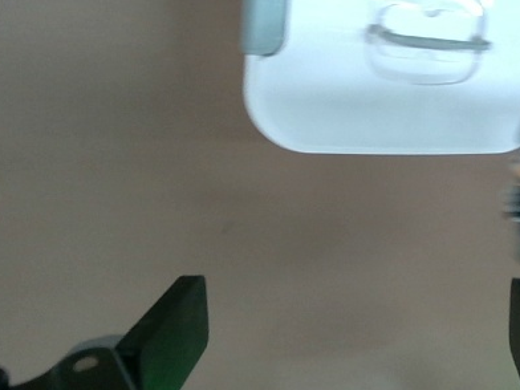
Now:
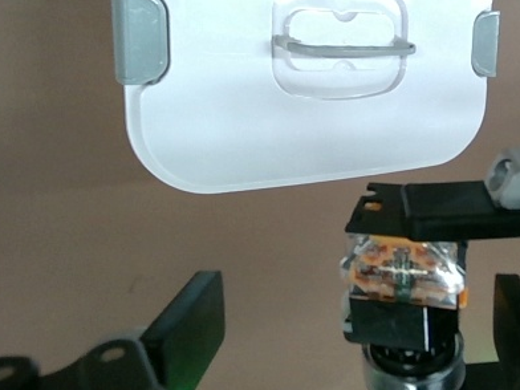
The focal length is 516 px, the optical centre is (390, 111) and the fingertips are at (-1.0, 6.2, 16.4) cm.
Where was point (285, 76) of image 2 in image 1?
[375, 60]
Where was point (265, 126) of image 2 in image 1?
[356, 101]
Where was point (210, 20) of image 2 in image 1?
[320, 7]
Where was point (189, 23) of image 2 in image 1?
[304, 8]
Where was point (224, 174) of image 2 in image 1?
[320, 137]
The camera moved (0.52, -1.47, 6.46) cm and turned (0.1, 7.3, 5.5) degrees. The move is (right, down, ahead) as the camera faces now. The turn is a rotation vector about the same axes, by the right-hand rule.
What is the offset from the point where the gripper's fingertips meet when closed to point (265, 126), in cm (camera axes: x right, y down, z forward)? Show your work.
In image 1: (356, 101)
Lens distortion: small
With the camera's turn undone = (356, 101) rotated by (-0.1, -7.3, -5.5) degrees = (288, 108)
Parallax in x = 288 - 265 = 23 px
Pixels from centre = 288 - 390 = -102 px
Depth = (focal length × move right - pixels from centre × move ahead) / parallax = (516 × 0.52 - (-102) × 6.46) / 23 = (268.32 - (-658.92)) / 23 = 927.24 / 23 = 40.3 cm
Right of the camera = (x - centre x) × depth / focal length = (265 - 390) × 40.3 / 516 = -9.8 cm
Down from the camera = (y - centre y) × depth / focal length = (126 - 111) × 40.3 / 516 = 1.2 cm
Offset = (right, down, depth) - fingertips = (-9.8, 1.2, 40.3) - (-1.0, 6.2, 16.4) = (-8.8, -5.0, 23.9) cm
Would closing now pinch that exact spot? no
